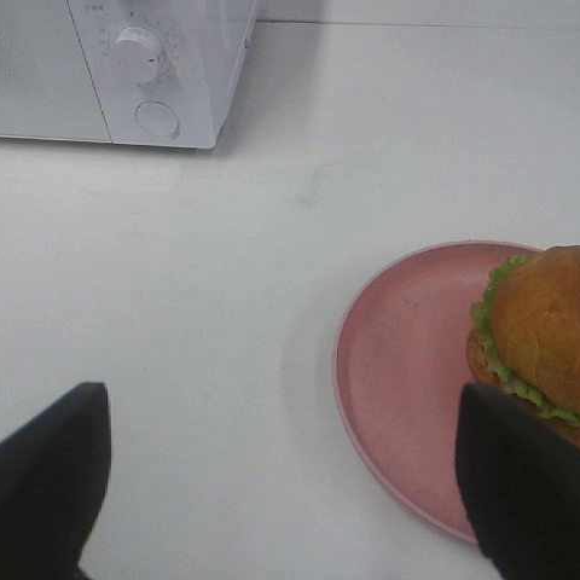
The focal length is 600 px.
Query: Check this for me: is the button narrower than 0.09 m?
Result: Yes.
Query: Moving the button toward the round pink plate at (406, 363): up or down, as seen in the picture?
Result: Down.
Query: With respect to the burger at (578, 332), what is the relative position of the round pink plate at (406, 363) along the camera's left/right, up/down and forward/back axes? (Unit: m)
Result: Left 0.069 m; down 0.029 m; forward 0.086 m.
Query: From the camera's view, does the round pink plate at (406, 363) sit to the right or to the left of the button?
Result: Right.
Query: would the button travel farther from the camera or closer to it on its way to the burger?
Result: Closer.
